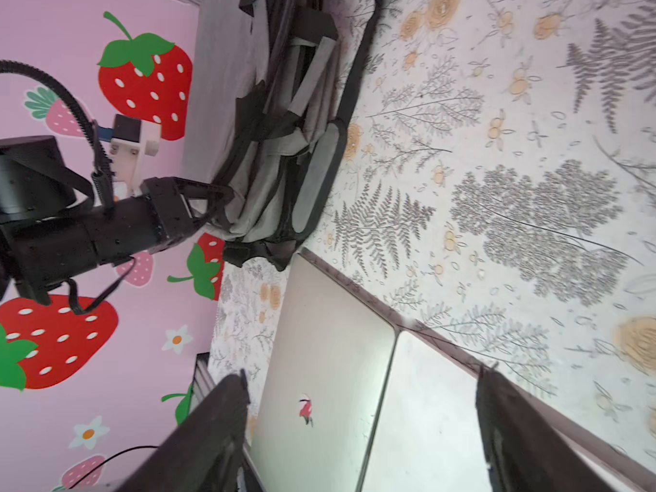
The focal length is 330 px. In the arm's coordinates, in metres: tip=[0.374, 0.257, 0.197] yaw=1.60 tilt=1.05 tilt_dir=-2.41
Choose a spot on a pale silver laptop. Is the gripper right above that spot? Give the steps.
Pale silver laptop: at (334, 341)
Where the gripper would land: (361, 395)
Gap right in the image ≈ -0.239 m
Gap up in the image ≈ -0.016 m (measured parallel to the ground, though from here the point appears above the landing spot)
Image right, in the arm's axes = (cos(yaw), sin(yaw)) = (cos(1.60), sin(1.60)) = (-0.029, 1.000)
Image up, in the arm's axes = (-sin(yaw), cos(yaw)) = (-1.000, -0.029)
Move = gap right × image right + gap up × image up = -0.239 × (-0.029, 1.000) + (-0.016) × (-1.000, -0.029) = (0.023, -0.239) m
Goal = tip + move = (0.374, 0.257) + (0.023, -0.239) = (0.397, 0.018) m
Distance to move = √(0.023² + (-0.239)²) = 0.240 m
Lined up (within 0.02 m)? 0.240 ≥ 0.02, so no
